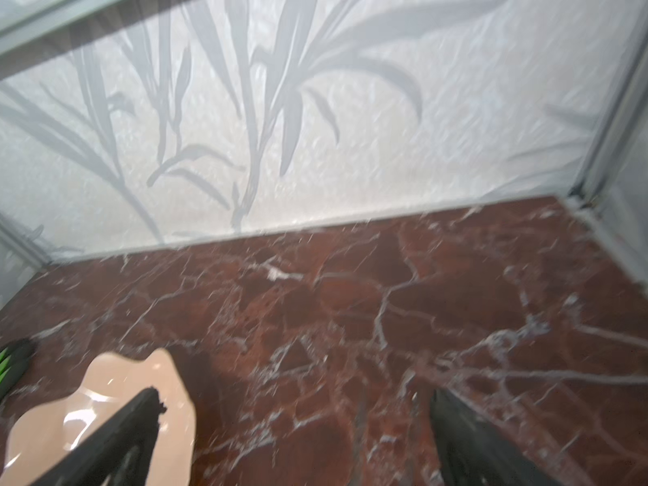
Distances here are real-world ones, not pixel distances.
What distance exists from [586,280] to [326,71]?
0.404 m

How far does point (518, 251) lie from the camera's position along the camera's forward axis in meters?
0.398

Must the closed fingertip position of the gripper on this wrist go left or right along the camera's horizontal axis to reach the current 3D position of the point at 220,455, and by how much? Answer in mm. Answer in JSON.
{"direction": "left", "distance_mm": 101}

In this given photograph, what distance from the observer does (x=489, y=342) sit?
32.4cm

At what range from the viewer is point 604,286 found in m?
0.344

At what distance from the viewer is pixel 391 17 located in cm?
36.0

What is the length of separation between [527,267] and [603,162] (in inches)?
8.06

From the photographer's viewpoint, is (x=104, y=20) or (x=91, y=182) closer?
(x=104, y=20)

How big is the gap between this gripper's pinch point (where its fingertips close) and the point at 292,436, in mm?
242

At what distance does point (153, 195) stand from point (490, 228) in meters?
0.613

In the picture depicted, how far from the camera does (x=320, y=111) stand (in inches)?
16.96

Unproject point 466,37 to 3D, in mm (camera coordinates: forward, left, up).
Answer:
(373, -177, 245)

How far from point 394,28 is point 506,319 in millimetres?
361

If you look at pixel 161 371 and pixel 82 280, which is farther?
pixel 82 280

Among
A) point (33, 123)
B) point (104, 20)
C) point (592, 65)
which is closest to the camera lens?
point (104, 20)

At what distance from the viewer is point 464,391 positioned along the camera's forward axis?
29.4 cm

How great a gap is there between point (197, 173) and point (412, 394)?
0.479 metres

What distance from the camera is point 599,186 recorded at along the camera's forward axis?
45.9 centimetres

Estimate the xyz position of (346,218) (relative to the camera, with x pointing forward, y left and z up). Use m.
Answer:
(0.517, -0.038, 0.042)

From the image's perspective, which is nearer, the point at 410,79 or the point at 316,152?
the point at 410,79

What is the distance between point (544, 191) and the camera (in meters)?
0.491

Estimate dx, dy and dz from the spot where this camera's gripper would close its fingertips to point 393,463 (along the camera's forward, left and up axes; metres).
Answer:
(0.169, -0.076, -0.140)

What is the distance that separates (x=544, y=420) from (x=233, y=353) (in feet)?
1.101

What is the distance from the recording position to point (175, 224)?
1.916ft

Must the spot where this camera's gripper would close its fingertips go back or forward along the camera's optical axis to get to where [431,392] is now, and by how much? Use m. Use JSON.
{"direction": "forward", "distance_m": 0.205}

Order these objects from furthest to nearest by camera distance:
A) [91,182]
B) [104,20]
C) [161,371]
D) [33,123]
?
[91,182] → [33,123] → [104,20] → [161,371]

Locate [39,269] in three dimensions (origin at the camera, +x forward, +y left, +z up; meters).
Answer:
(0.663, 0.785, -0.068)
